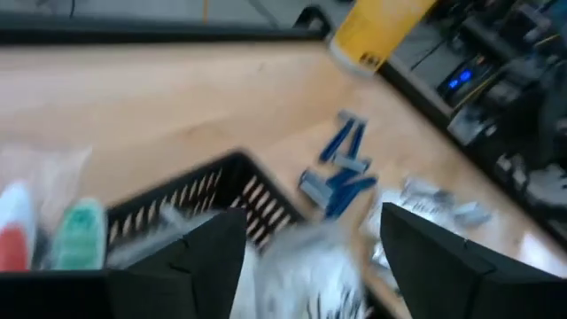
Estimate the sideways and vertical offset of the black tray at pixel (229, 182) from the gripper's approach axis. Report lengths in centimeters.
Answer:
Left: 4.9 cm / down: 2.5 cm.
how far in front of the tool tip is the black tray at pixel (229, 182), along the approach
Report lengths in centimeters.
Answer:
Around 8.4 cm.
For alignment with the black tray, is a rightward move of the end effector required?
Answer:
No.
